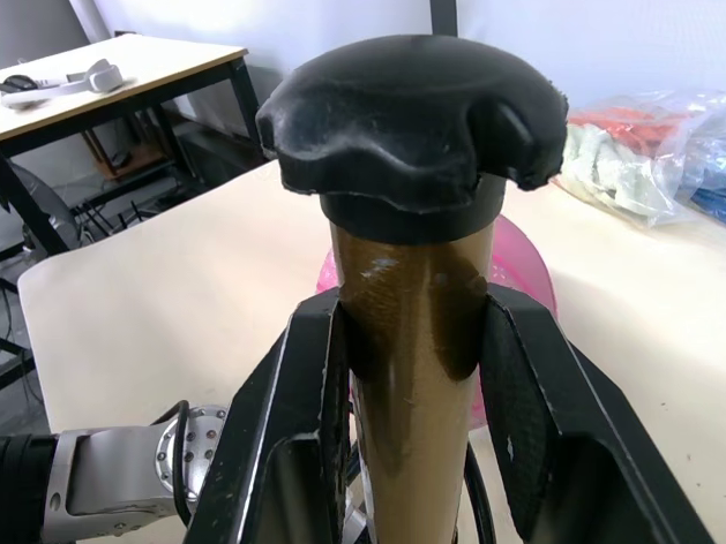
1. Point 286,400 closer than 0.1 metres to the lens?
Yep.
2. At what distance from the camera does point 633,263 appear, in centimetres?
45.8 centimetres.
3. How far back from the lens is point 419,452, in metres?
0.100 metres.
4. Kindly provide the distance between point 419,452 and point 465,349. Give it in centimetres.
3.1 centimetres.
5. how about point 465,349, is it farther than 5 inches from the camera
Nope.
